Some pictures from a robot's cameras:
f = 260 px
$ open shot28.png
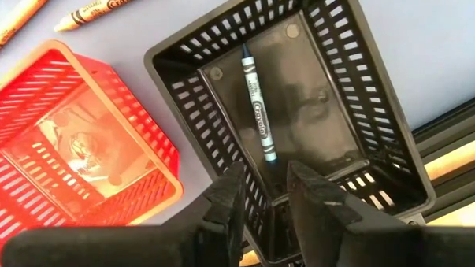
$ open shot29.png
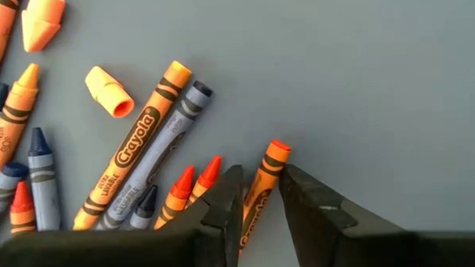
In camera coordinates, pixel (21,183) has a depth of 4.4 inches.
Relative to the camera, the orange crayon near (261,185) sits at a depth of 4.0 inches.
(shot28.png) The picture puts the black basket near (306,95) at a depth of 7.4 inches.
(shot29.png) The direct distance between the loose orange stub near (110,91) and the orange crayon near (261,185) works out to 2.7 inches.
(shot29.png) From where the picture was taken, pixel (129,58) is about 4.1 inches away.
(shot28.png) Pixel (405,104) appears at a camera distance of 7.4 inches.
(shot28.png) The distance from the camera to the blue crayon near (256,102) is 7.2 inches.
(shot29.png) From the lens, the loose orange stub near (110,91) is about 3.9 inches away.
